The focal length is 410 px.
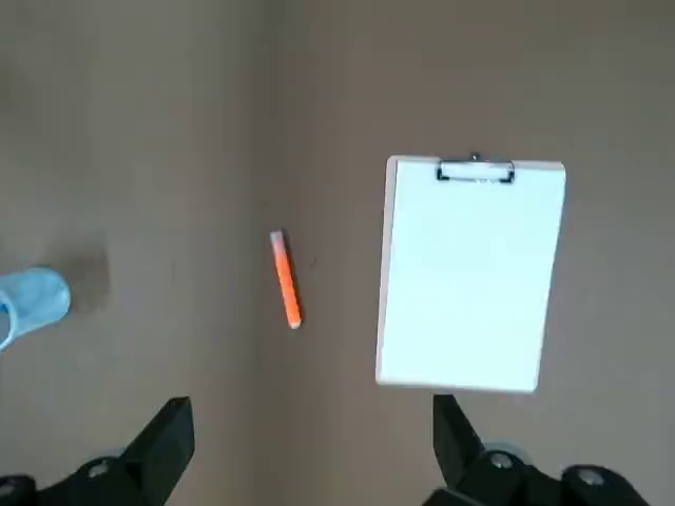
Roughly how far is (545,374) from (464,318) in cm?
13.8

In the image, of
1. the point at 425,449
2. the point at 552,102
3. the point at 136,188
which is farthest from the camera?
the point at 425,449

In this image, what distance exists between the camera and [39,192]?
55.5 centimetres

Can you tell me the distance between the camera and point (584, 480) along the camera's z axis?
0.088 meters

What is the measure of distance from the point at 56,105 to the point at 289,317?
41.7cm

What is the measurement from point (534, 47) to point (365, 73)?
20.5 cm

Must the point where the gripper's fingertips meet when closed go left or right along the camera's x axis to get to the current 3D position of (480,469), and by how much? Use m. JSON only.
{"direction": "right", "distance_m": 0.041}

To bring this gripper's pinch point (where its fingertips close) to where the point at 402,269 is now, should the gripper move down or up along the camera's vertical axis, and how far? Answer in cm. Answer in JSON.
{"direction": "up", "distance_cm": 3.5}

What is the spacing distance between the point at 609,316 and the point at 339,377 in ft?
1.217

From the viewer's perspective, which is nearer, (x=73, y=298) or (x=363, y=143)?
(x=363, y=143)

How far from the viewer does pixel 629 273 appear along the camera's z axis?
52.6 centimetres

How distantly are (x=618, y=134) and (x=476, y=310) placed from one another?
0.917 feet

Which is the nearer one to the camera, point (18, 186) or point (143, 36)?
point (143, 36)

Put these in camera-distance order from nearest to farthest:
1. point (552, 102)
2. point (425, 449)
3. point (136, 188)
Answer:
1. point (552, 102)
2. point (136, 188)
3. point (425, 449)

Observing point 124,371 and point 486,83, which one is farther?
point 124,371

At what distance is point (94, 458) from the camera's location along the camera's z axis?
2.017 ft

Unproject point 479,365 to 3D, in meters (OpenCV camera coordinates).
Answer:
(0.192, 0.152, 0.558)

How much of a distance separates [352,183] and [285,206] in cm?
9.3

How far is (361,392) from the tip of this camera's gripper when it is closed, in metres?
0.444

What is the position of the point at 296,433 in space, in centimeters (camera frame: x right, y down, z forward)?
(-6.1, 26.0, 59.0)

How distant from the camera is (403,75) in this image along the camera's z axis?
1.651 ft

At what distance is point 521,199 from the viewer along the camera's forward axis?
51.8 centimetres

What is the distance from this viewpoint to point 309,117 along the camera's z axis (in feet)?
1.700

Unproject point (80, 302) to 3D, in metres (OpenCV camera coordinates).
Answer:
(-0.368, 0.067, 0.578)

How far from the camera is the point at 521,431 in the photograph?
0.570 meters

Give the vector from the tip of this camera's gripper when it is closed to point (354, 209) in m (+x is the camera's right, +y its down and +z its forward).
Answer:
(0.029, -0.114, 0.378)

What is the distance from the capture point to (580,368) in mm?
550
